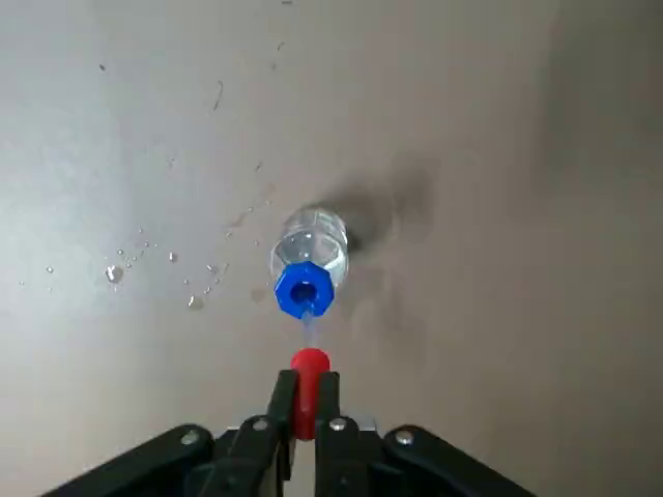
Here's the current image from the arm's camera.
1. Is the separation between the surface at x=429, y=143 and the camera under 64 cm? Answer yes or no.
Yes
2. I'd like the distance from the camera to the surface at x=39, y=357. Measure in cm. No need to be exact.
38
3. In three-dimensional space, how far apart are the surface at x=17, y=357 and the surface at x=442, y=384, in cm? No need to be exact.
41
